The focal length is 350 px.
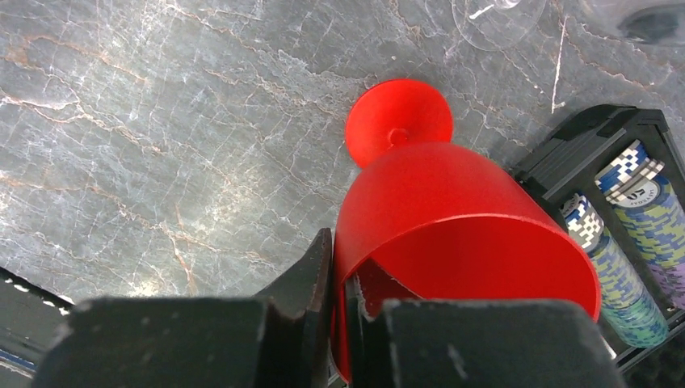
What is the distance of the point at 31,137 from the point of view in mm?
218

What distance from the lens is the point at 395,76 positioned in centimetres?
24.2

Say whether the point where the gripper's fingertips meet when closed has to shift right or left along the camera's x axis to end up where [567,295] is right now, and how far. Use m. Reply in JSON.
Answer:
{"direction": "right", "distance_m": 0.076}

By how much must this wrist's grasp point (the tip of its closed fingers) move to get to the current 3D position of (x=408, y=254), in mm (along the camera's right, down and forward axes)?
(31, 9, 1)

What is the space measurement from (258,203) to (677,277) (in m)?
0.331

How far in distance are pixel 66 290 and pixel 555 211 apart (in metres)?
0.354

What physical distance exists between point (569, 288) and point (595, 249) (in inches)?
6.58

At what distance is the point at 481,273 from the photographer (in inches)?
5.60

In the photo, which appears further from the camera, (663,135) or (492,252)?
(663,135)

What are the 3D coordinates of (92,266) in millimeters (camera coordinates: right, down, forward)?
(-184, 53, 256)

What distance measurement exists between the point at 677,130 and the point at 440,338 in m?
0.392

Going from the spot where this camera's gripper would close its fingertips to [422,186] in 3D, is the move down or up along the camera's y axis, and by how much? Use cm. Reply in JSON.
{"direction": "up", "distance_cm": 1.9}

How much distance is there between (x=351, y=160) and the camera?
0.259 m

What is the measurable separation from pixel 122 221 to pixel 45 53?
0.112 metres

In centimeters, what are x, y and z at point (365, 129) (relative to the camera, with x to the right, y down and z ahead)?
(1.7, -4.4, 23.7)

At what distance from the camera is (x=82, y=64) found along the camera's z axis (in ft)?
0.684

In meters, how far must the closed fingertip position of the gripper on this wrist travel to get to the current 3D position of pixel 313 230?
0.128

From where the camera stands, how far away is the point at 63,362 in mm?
32

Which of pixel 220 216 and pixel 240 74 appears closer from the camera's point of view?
pixel 240 74

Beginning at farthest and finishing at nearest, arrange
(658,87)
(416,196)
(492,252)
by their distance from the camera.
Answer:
(658,87), (492,252), (416,196)

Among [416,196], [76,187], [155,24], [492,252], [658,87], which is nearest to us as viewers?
[416,196]

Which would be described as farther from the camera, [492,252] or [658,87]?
[658,87]

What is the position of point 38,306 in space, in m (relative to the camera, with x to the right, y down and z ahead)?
(-0.227, 0.084, 0.260)

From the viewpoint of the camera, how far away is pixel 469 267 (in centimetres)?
14.5

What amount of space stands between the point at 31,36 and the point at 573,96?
0.366 metres

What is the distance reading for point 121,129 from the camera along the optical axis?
0.739ft

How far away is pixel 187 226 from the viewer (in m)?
0.257
